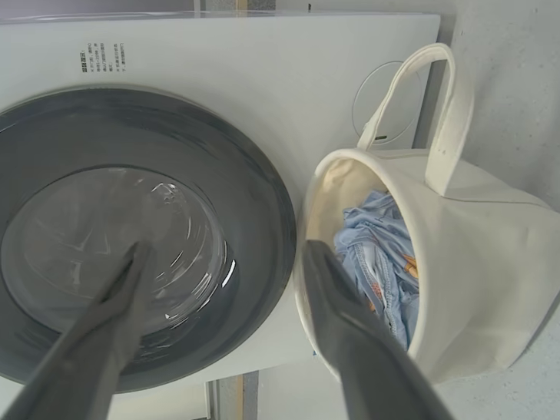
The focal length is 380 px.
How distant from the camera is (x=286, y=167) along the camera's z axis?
52.6 cm

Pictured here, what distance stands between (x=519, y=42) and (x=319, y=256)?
0.475 m

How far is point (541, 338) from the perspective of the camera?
47.6cm

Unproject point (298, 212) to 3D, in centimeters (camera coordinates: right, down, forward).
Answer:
(2.5, 0.3, 57.1)

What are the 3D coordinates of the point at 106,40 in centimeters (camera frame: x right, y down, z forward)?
(-18.1, -17.8, 37.0)

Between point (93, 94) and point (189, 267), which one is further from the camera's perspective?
point (189, 267)

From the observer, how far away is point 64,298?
0.516 m

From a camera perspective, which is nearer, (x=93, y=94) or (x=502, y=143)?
(x=93, y=94)

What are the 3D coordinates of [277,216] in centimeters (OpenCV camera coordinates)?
(-0.5, 0.9, 51.4)

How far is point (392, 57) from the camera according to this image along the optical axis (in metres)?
0.512

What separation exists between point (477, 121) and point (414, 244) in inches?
9.92

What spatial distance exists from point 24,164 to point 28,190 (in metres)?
0.036

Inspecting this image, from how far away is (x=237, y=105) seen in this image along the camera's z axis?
45.9cm

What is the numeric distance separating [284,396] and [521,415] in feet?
3.286

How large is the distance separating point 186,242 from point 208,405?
178.2 centimetres

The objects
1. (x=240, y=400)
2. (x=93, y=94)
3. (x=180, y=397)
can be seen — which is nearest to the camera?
(x=93, y=94)

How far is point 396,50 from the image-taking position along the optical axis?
50.8 centimetres

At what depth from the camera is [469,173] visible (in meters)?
0.431

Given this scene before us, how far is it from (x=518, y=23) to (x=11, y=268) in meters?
0.676

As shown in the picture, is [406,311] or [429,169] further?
[406,311]

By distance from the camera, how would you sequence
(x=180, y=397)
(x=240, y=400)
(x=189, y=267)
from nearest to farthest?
(x=189, y=267) → (x=240, y=400) → (x=180, y=397)

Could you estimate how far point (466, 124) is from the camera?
355 millimetres

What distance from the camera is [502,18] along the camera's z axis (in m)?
0.462
